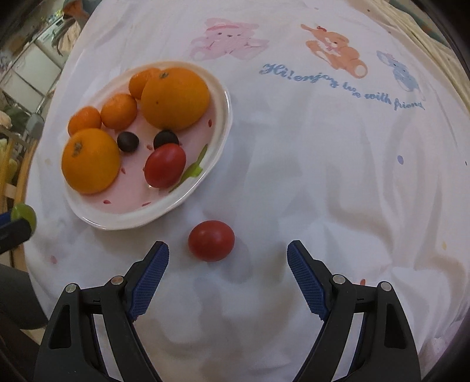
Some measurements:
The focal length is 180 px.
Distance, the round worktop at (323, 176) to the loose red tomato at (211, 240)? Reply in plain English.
The straight-line distance between the round worktop at (323, 176) and the loose red tomato at (211, 240) is 4.0in.
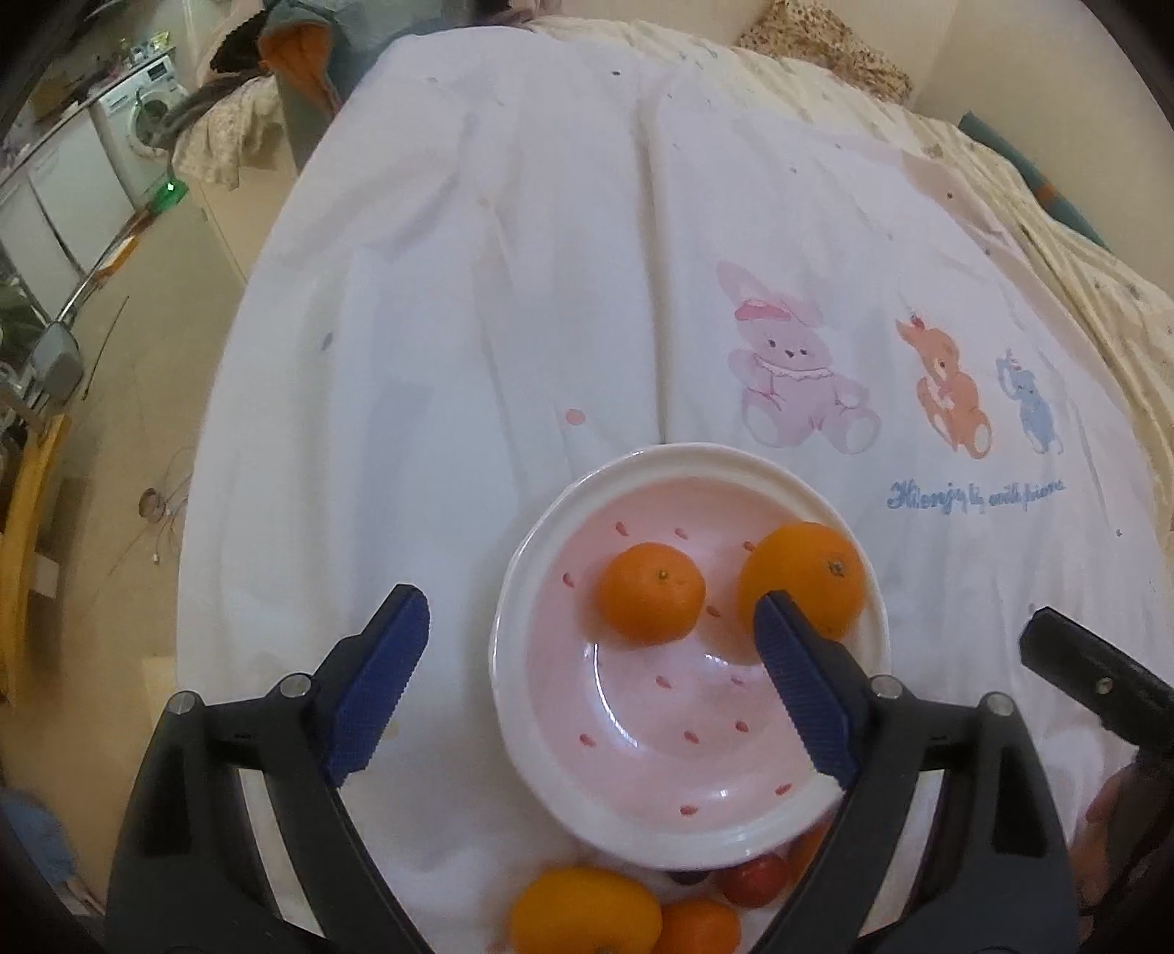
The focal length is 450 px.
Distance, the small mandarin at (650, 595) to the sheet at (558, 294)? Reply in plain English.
The straight-line distance between the small mandarin at (650, 595) and the sheet at (558, 294) is 7.4in.
